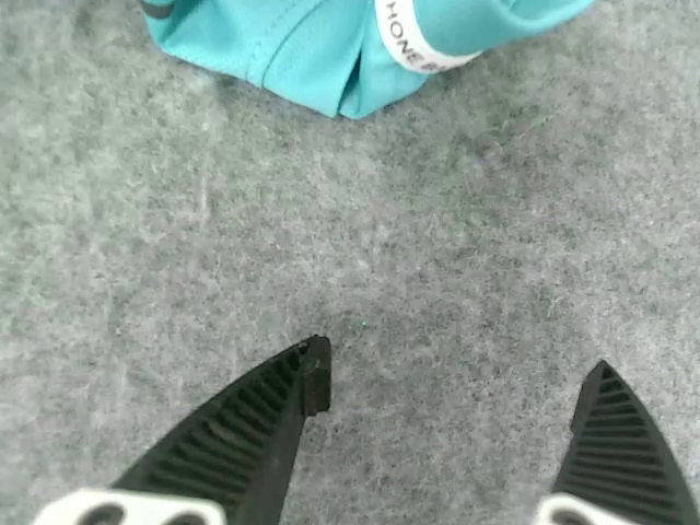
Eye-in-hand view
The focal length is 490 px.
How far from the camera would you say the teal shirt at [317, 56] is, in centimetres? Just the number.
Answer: 13.3
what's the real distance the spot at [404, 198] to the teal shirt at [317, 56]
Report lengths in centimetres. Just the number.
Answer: 4.5
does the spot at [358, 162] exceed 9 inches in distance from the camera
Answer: No.
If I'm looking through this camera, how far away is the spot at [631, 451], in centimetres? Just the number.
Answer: 9.1
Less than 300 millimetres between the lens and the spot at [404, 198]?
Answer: Yes.
